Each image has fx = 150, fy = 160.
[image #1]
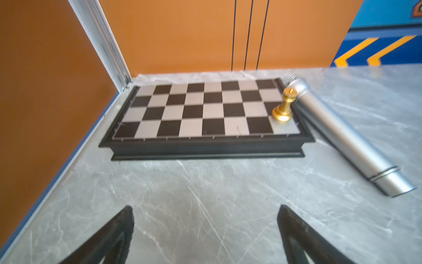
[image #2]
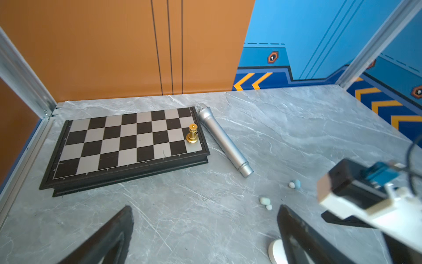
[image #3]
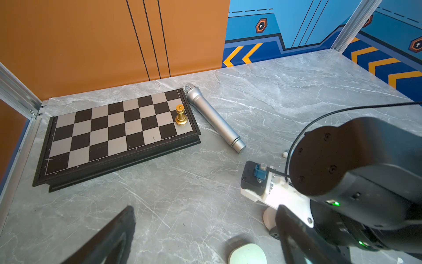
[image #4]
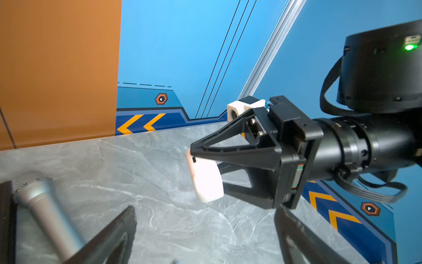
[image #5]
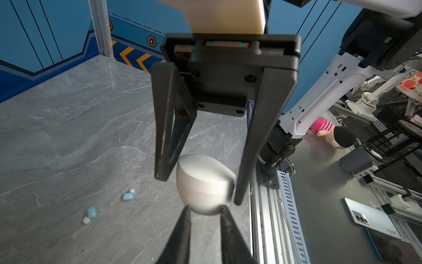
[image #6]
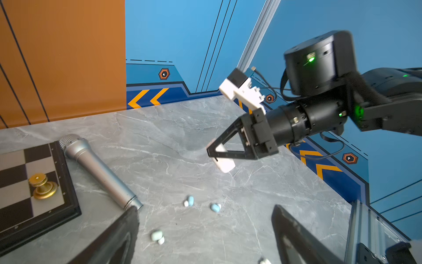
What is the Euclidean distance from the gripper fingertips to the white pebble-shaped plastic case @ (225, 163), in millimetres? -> 158 millimeters.
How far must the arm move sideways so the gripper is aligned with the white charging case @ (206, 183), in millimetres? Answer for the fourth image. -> 3 millimeters to the right.
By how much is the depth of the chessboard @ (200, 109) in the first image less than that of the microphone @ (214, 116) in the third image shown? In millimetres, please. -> 113 millimeters.
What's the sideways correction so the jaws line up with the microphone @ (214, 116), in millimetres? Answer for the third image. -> 26 millimeters to the right.
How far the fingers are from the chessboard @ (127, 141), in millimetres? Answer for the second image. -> 301 millimeters.
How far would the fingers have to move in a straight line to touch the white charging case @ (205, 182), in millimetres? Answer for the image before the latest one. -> 21 millimeters.
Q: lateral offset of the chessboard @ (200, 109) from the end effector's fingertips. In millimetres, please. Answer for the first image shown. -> 6 millimeters to the left.
